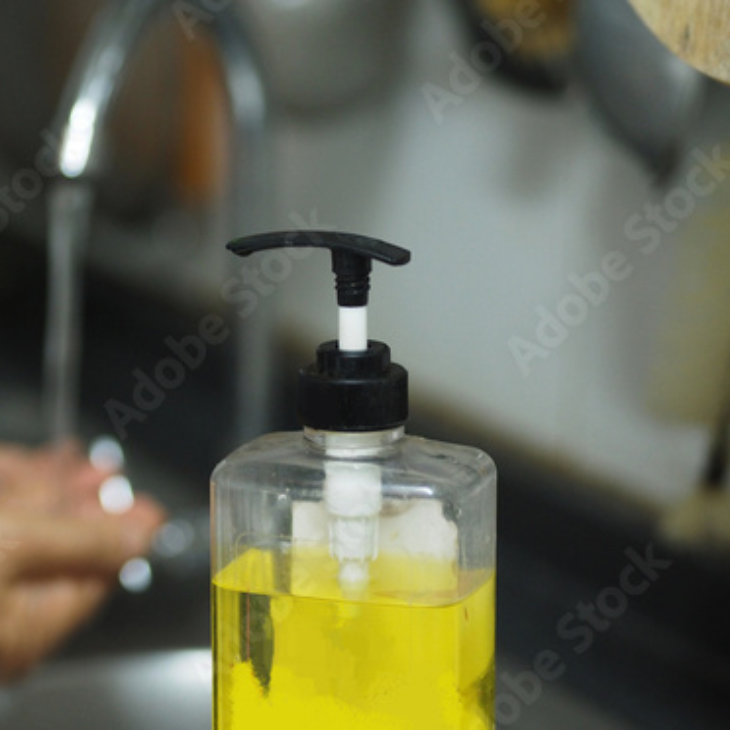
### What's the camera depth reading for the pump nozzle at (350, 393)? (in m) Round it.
0.55 metres

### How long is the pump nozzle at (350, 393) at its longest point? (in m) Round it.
0.10 metres

